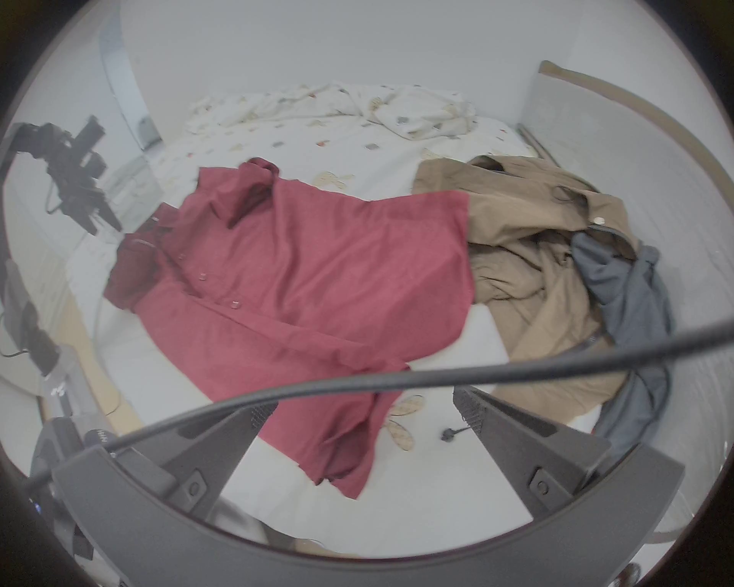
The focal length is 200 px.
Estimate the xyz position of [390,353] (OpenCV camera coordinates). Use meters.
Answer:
(0.023, 0.055, 0.180)

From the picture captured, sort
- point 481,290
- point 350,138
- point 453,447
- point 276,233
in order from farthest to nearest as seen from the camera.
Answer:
1. point 350,138
2. point 276,233
3. point 481,290
4. point 453,447

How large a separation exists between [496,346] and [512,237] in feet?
0.473

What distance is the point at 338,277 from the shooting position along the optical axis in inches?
9.05

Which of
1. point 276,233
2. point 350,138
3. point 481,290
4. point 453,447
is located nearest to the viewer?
point 453,447

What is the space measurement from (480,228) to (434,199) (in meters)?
0.069

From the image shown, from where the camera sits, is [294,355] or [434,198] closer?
[294,355]

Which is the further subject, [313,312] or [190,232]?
[190,232]

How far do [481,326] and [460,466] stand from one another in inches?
6.16

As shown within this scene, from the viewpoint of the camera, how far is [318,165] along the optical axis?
389mm

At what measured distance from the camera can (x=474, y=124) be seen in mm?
582

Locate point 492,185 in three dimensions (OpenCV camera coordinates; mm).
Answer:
(200, -172, 255)

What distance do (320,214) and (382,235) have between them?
10.7cm

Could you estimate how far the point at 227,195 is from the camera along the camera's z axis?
26.2 centimetres

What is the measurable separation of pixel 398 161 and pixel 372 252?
0.955 ft

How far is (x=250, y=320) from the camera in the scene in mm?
194

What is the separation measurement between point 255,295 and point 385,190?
0.913 feet

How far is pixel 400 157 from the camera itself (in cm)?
40.1

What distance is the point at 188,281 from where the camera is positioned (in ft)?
0.791

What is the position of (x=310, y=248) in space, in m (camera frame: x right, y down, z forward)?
(-0.074, -0.062, 0.257)

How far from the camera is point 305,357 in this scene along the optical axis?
0.594ft

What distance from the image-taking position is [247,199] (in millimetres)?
284

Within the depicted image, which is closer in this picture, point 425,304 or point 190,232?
point 425,304
